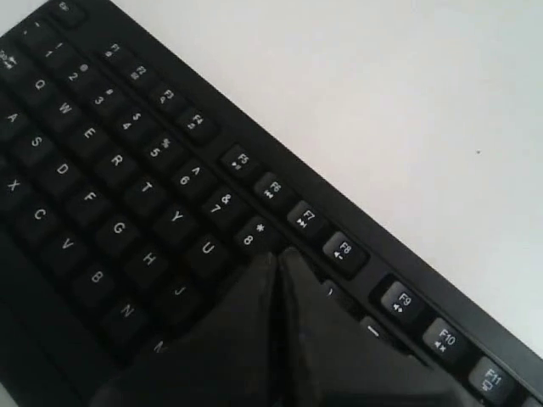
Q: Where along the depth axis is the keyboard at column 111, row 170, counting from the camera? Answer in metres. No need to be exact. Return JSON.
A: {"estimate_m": 0.18}
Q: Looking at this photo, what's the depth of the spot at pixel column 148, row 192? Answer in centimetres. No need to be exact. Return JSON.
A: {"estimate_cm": 18}
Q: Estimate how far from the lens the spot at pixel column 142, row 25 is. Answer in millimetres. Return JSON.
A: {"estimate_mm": 228}
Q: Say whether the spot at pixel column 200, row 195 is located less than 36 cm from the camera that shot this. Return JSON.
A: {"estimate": true}
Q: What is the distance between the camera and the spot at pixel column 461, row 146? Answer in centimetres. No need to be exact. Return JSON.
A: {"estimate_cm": 20}
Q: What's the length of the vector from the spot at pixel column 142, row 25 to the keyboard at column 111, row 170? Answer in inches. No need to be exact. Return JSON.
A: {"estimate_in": 4}
